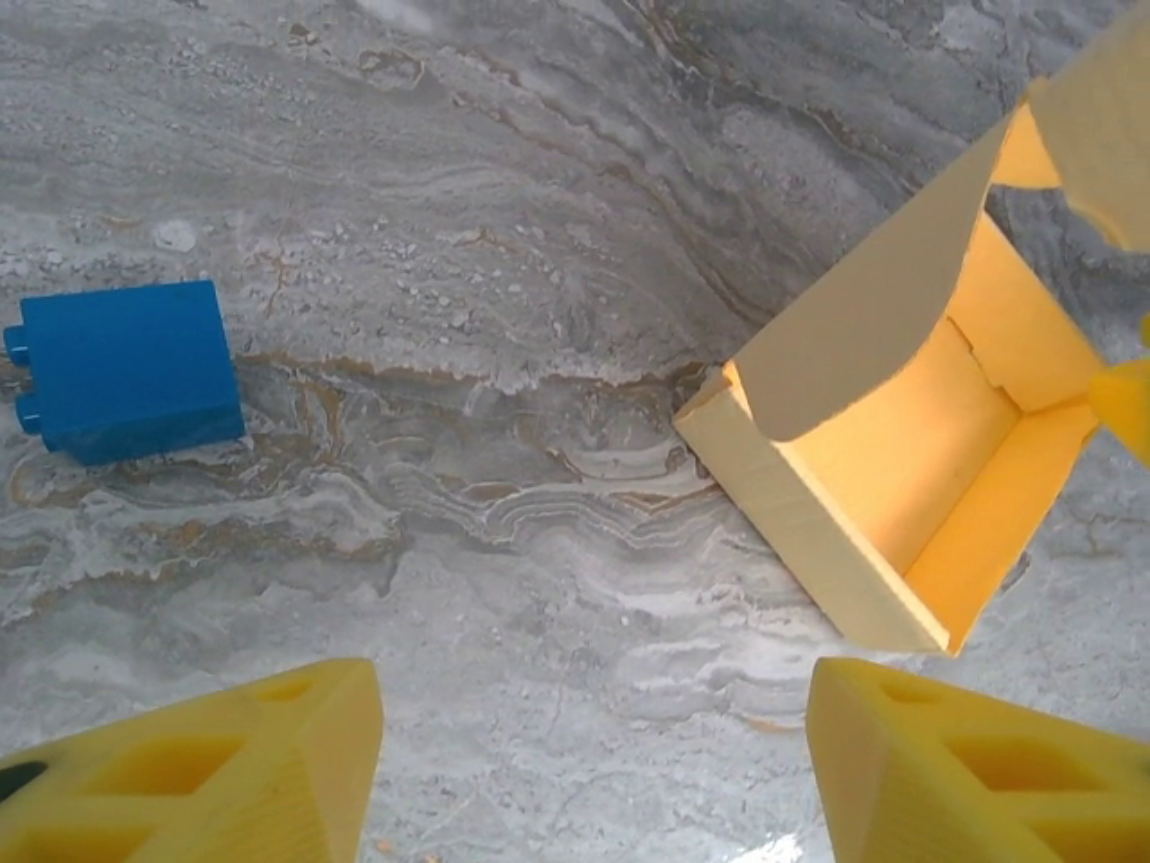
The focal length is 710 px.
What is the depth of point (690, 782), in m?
0.211
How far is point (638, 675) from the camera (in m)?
0.214
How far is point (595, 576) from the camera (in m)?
0.218
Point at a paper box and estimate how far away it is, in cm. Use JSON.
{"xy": [904, 421], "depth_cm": 27.7}
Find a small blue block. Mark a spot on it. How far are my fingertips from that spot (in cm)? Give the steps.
Where the fingertips would meet: at (593, 698), depth ≈ 9.3 cm
Small blue block: at (133, 376), depth ≈ 15.6 cm
Ahead = object depth - fingertip depth = 15.6 - 9.3 = 6.3 cm
Right of the fingertips ≈ -10.2 cm
Down from the fingertips ≈ -4.7 cm
Straight-line distance = √(ahead² + right² + down²) = √(6.3² + (-10.2)² + (-4.7)²) = 12.9 cm
